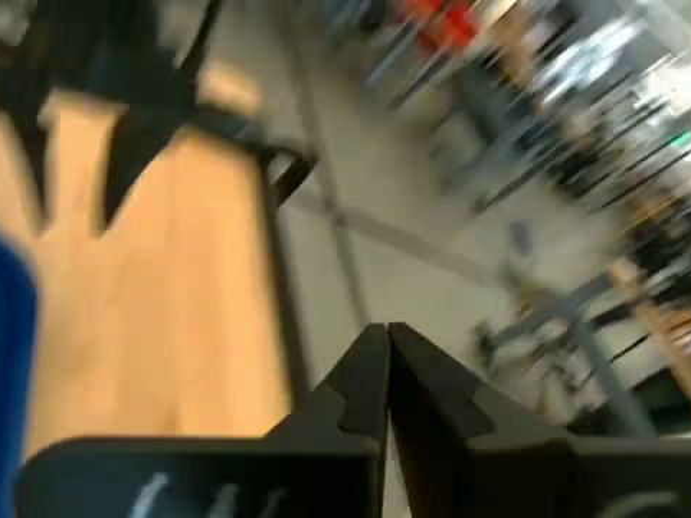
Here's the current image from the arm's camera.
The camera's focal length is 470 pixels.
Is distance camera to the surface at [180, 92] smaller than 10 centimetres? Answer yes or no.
No
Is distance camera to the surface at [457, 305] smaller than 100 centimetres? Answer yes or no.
No
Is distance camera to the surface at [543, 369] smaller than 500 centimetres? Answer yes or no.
Yes
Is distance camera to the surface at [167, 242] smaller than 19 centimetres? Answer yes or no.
No
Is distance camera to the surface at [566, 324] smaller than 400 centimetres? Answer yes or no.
Yes
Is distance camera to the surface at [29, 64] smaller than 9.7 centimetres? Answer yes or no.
No
